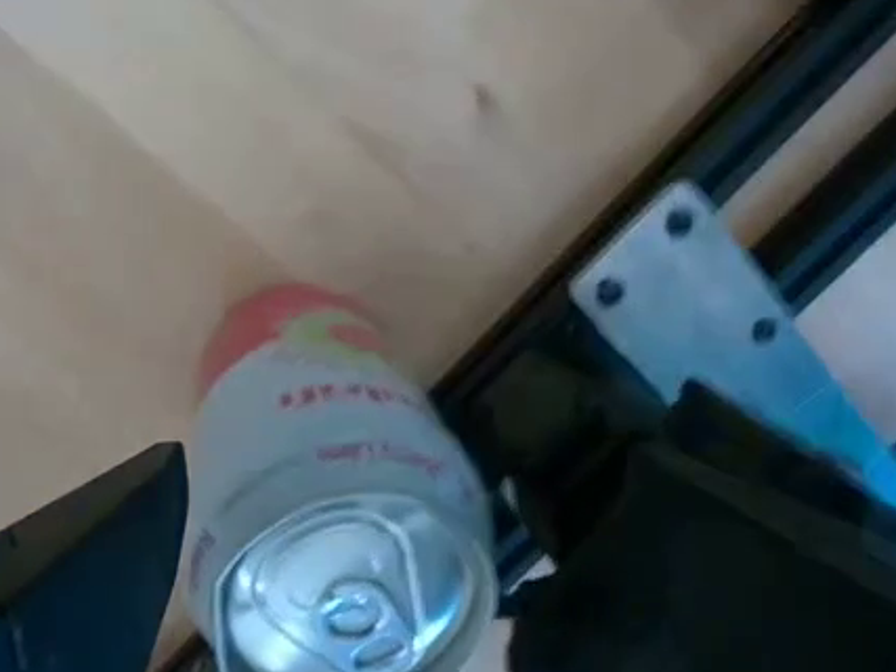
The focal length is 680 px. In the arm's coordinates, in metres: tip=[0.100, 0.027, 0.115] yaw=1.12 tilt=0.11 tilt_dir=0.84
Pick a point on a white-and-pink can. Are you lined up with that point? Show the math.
White-and-pink can: pixel (340, 570)
Going straight down, the gripper lands at: (351, 266)
Gap right in the image: about -0.012 m
Gap up in the image: about -0.038 m
Image right, in the arm's axes = (cos(yaw), sin(yaw)) = (cos(1.12), sin(1.12)) = (0.436, 0.900)
Image up, in the arm's axes = (-sin(yaw), cos(yaw)) = (-0.900, 0.436)
Move = gap right * image right + gap up * image up = -0.012 * (0.436, 0.900) + (-0.038) * (-0.900, 0.436) = (0.029, -0.027) m
Goal = tip + move = (0.100, 0.027) + (0.029, -0.027) = (0.129, 0.000) m
Length of the move = sqrt(0.029^2 + (-0.027)^2) = 0.040 m
Lined up (within 0.02 m)? 0.040 >= 0.02, so no
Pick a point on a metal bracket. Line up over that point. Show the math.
Metal bracket: pixel (695, 316)
Going straight down, the gripper lands at: (351, 266)
Gap right in the image: about 0.110 m
Gap up in the image: about -0.011 m
Image right, in the arm's axes = (cos(yaw), sin(yaw)) = (cos(1.12), sin(1.12)) = (0.436, 0.900)
Image up, in the arm's axes = (-sin(yaw), cos(yaw)) = (-0.900, 0.436)
Move = gap right * image right + gap up * image up = 0.110 * (0.436, 0.900) + (-0.011) * (-0.900, 0.436) = (0.058, 0.094) m
Goal = tip + move = (0.100, 0.027) + (0.058, 0.094) = (0.158, 0.121) m
Length of the move = sqrt(0.058^2 + 0.094^2) = 0.110 m
Already lined up (within 0.02 m)? 0.110 >= 0.02, so no
